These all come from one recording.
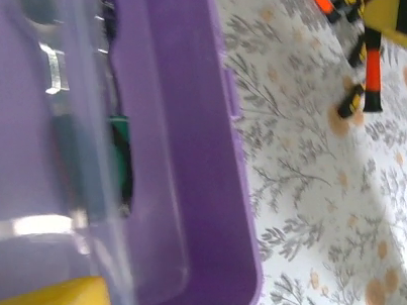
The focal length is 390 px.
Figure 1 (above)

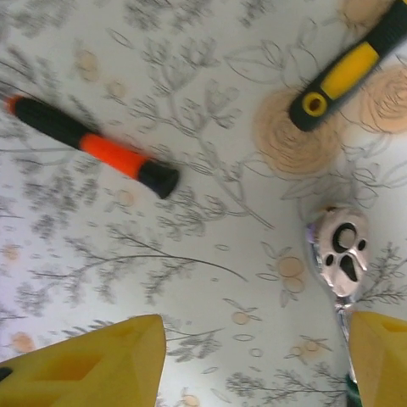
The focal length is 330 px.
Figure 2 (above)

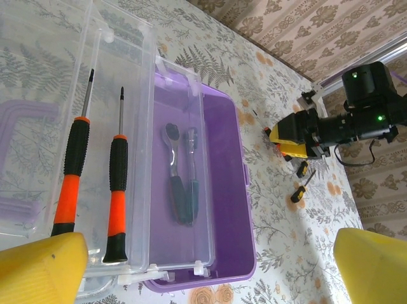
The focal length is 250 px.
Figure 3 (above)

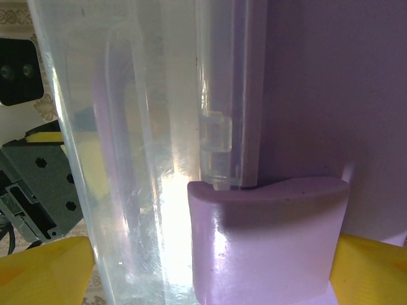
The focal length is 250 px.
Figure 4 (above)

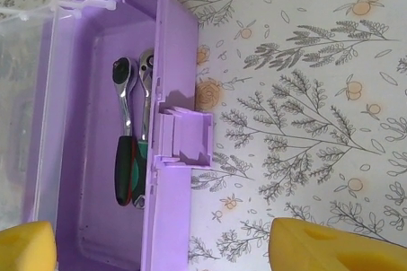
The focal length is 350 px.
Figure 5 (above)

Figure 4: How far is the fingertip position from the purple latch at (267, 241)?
0.023m
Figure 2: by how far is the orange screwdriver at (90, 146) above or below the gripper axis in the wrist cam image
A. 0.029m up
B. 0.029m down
A. 0.029m up
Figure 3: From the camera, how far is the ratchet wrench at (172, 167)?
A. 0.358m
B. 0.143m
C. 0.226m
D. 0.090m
A. 0.358m
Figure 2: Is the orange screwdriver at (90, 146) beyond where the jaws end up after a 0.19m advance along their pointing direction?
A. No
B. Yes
A. No
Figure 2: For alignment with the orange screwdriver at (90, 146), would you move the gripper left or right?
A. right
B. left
B. left
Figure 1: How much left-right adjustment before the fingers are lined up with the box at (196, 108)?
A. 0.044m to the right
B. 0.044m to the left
B. 0.044m to the left
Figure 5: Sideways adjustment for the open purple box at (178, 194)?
0.017m to the right
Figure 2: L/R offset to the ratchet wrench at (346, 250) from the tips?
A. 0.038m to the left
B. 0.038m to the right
B. 0.038m to the right
